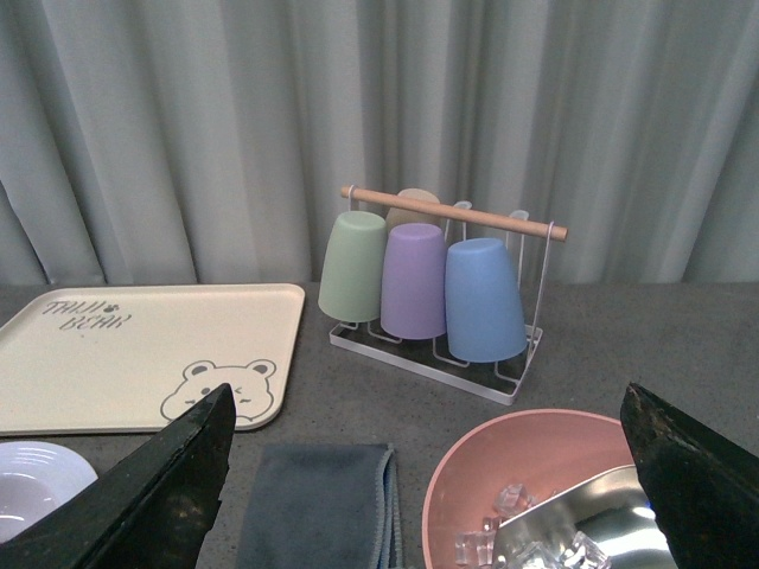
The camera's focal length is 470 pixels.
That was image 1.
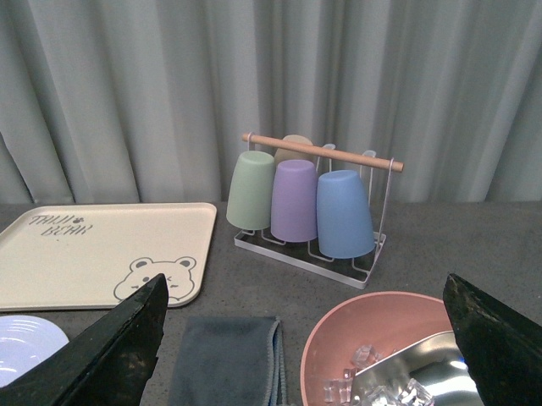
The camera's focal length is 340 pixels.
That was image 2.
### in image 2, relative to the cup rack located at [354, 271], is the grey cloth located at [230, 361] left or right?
left

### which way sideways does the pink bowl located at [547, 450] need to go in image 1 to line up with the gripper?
left

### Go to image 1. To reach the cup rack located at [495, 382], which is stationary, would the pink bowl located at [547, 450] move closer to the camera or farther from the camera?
farther

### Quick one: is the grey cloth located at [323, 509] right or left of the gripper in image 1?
left

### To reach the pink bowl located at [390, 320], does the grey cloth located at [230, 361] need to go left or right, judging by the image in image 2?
right

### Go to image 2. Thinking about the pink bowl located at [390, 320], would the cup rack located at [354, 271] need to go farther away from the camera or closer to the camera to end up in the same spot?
closer

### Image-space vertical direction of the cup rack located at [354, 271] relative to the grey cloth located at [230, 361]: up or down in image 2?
up

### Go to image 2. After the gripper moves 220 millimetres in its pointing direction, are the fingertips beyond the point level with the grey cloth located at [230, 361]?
yep

